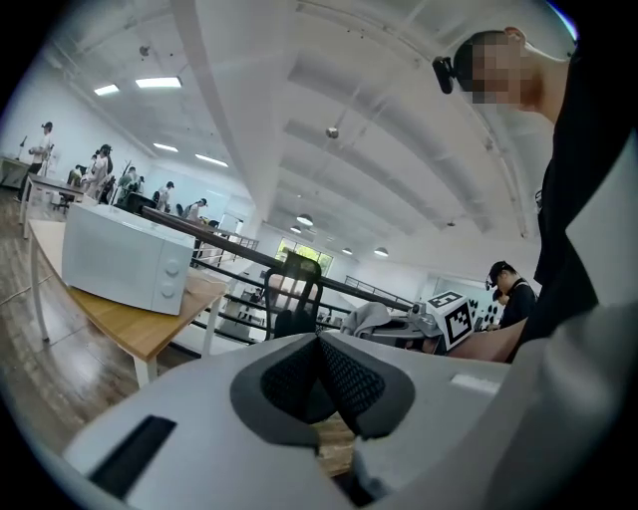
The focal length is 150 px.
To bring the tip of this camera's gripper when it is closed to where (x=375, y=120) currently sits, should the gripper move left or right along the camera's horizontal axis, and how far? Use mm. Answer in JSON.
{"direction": "right", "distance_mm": 974}

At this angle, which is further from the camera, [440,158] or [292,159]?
[292,159]

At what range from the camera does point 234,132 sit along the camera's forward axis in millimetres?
1460

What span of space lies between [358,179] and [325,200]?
5.439ft

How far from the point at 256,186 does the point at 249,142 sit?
1.639 meters

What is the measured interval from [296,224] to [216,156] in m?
4.014

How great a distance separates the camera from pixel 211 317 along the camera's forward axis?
912 millimetres

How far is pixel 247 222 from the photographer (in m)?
5.067

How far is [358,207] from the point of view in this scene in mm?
5045

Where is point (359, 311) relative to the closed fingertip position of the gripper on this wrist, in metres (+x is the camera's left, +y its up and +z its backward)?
(-0.063, -0.045, -0.140)

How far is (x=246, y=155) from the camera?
2140 millimetres

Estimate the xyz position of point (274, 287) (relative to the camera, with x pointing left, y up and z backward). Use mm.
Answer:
(279, -204, -926)

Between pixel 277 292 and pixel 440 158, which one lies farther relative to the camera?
pixel 440 158

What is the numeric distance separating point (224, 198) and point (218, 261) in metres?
2.802

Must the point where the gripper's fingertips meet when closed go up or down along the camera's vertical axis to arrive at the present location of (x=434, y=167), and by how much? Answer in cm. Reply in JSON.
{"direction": "up", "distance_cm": 186.8}

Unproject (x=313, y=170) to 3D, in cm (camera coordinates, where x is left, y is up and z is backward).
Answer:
(14.8, 250.0, -409.7)

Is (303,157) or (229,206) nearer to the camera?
(303,157)

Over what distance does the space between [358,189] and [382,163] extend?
4.087 feet

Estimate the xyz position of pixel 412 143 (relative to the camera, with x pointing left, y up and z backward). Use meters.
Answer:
(-1.743, 2.082, -2.158)

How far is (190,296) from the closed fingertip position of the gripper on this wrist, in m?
0.788

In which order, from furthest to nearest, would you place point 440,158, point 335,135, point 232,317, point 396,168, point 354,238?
point 354,238 → point 396,168 → point 440,158 → point 335,135 → point 232,317

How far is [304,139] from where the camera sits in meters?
2.992

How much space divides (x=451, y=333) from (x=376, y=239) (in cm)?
678.7

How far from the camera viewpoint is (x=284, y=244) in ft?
21.042

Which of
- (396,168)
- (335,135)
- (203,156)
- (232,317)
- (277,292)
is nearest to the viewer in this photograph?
(277,292)

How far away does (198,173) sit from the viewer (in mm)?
4332

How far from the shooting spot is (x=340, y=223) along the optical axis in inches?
245.26
